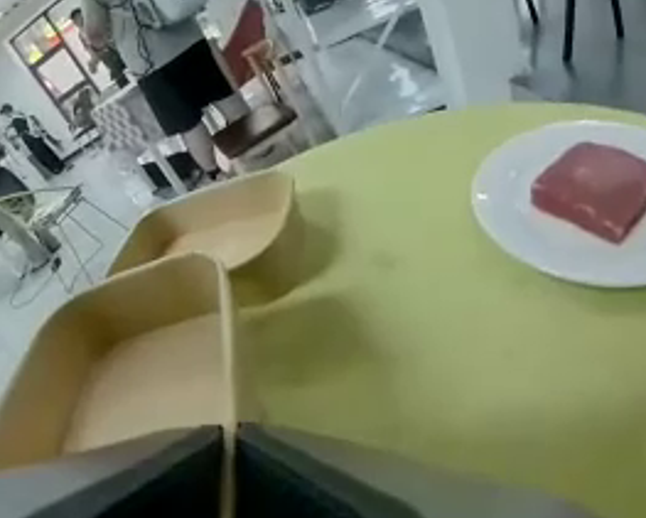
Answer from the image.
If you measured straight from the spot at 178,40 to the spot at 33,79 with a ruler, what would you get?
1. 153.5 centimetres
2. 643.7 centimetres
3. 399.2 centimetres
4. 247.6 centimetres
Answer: 3
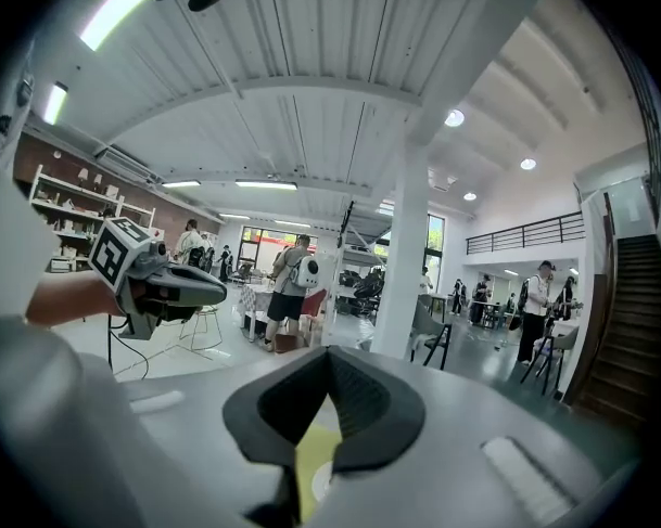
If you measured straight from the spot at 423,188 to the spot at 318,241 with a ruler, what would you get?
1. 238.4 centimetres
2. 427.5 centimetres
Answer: 2
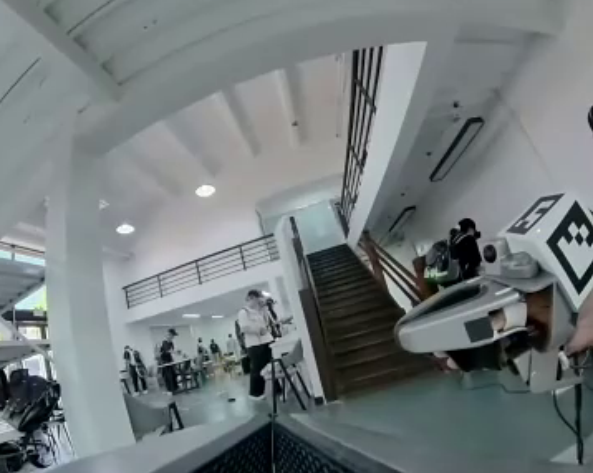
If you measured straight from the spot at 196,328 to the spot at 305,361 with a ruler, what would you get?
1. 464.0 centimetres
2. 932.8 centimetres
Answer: 1
